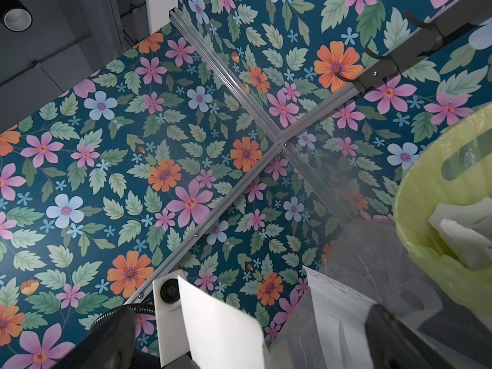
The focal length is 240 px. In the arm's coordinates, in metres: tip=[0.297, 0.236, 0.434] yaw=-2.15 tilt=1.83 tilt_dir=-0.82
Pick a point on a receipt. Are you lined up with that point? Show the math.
Receipt: at (224, 335)
Where the gripper would land, going straight down: (255, 328)
Offset right in the image: about -0.020 m
Offset up in the image: about 0.017 m, after correcting for the viewing angle (in raw pixels, the point is below the landing spot)
Image right, in the arm's axes = (cos(yaw), sin(yaw)) = (cos(-2.15), sin(-2.15)) = (-0.547, -0.837)
Image up, in the arm's axes = (-sin(yaw), cos(yaw)) = (0.837, -0.547)
Move = offset right * image right + offset up * image up = -0.020 * (-0.547, -0.837) + 0.017 * (0.837, -0.547) = (0.025, 0.007) m
Goal = tip + move = (0.297, 0.236) + (0.025, 0.007) = (0.322, 0.243) m
Distance to move = sqrt(0.025^2 + 0.007^2) = 0.026 m
Lined up (within 0.02 m)? 0.026 >= 0.02, so no
